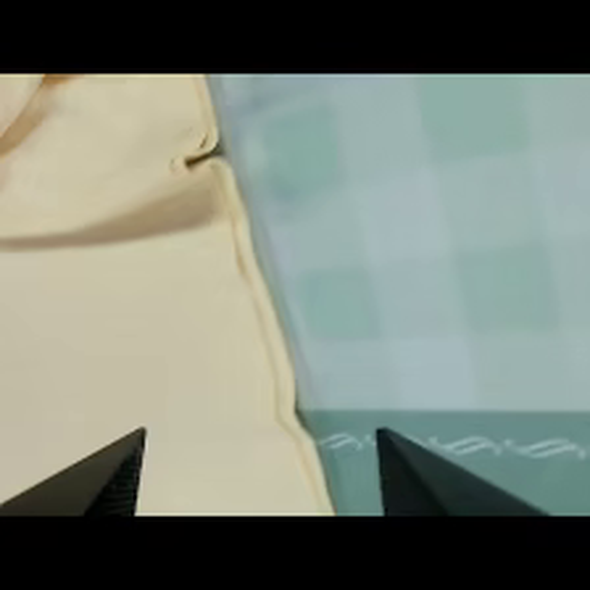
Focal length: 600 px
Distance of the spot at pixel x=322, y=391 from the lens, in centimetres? 34.8 centimetres.
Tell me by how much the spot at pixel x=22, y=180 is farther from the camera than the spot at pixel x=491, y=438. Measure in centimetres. 9.8 centimetres.
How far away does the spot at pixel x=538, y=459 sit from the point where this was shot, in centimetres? 29.8 centimetres.
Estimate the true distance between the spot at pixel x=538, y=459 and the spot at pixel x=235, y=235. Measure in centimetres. 19.8 centimetres.
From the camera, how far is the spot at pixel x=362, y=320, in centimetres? 32.5 centimetres.
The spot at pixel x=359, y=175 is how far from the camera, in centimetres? 30.3 centimetres.
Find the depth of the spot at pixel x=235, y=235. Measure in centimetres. 34.8 centimetres.
